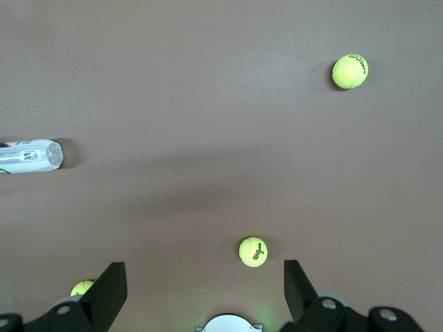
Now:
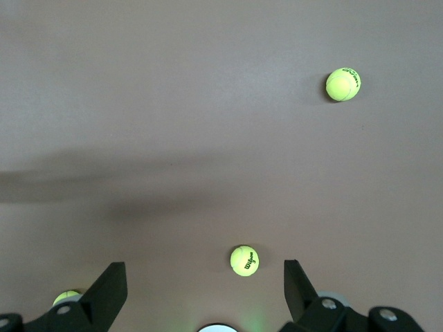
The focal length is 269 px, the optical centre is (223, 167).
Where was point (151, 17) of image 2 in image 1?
[155, 12]
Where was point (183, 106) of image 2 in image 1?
[189, 99]
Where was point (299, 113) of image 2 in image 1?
[305, 103]
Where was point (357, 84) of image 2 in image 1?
[364, 71]
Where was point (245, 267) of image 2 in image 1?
[253, 258]
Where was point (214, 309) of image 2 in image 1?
[224, 299]
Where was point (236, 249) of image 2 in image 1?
[244, 240]
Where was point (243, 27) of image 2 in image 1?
[247, 17]
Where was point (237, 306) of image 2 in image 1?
[247, 296]
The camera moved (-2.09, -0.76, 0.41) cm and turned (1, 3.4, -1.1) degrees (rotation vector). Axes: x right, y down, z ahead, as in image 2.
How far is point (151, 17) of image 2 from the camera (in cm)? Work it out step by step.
In image 1: (155, 12)
Lens distortion: small
Without the rotation = (155, 12) rotated by (-1, -3.4, 1.1) degrees = (142, 14)
Shift in x = 142 − 151 = -9 px, too small to triangulate
Estimated depth ≈ 56.7 cm
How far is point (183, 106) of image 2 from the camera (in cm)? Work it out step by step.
In image 1: (189, 99)
Lens distortion: small
Without the rotation = (189, 99) rotated by (-1, -3.4, 1.1) degrees = (174, 103)
Shift in x = 174 − 183 = -9 px, too small to triangulate
Estimated depth ≈ 60.4 cm
